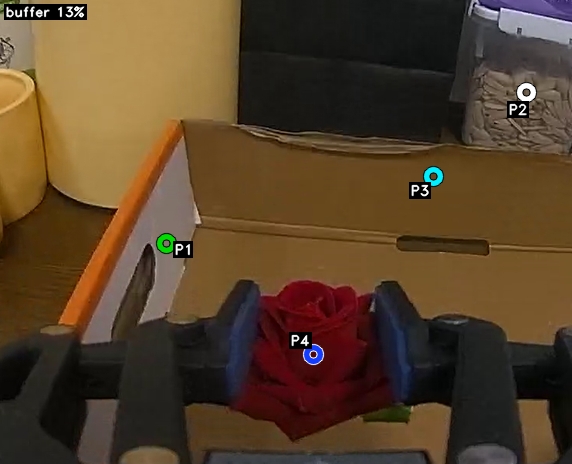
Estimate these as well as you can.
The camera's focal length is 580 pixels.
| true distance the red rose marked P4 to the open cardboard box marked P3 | 208 mm. |
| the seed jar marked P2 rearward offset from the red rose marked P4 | 285 mm. |
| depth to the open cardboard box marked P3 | 323 mm. |
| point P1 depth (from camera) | 285 mm. |
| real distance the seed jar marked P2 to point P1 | 312 mm. |
